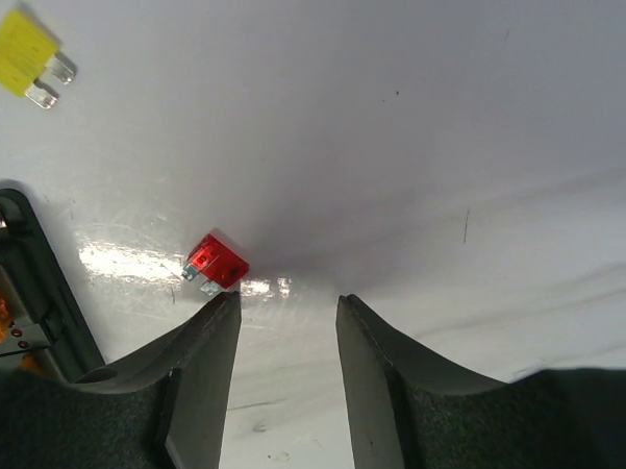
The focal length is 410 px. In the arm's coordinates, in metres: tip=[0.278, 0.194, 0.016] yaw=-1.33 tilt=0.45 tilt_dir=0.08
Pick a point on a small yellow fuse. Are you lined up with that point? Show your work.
Small yellow fuse: at (20, 51)
Where the gripper would land: (279, 296)
Error right in the picture ≈ -0.069 m
Error up in the picture ≈ 0.083 m
Picture right, in the arm's axes = (cos(yaw), sin(yaw)) = (cos(-1.33), sin(-1.33)) = (0.238, -0.971)
Picture up, in the arm's axes = (-sin(yaw), cos(yaw)) = (0.971, 0.238)
Move = error right · picture right + error up · picture up = -0.069 · (0.238, -0.971) + 0.083 · (0.971, 0.238) = (0.064, 0.087) m
Goal = tip + move = (0.278, 0.194) + (0.064, 0.087) = (0.342, 0.281) m
Length of the move = √(0.064² + 0.087²) = 0.108 m
Lined up (within 0.02 m)? 0.108 ≥ 0.02, so no
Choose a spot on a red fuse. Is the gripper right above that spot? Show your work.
Red fuse: at (213, 261)
Where the gripper would land: (279, 296)
Error right in the picture ≈ -0.023 m
Error up in the picture ≈ 0.017 m
Picture right, in the arm's axes = (cos(yaw), sin(yaw)) = (cos(-1.33), sin(-1.33)) = (0.238, -0.971)
Picture up, in the arm's axes = (-sin(yaw), cos(yaw)) = (0.971, 0.238)
Move = error right · picture right + error up · picture up = -0.023 · (0.238, -0.971) + 0.017 · (0.971, 0.238) = (0.011, 0.026) m
Goal = tip + move = (0.278, 0.194) + (0.011, 0.026) = (0.289, 0.220) m
Length of the move = √(0.011² + 0.026²) = 0.028 m
Lined up (within 0.02 m)? 0.028 ≥ 0.02, so no
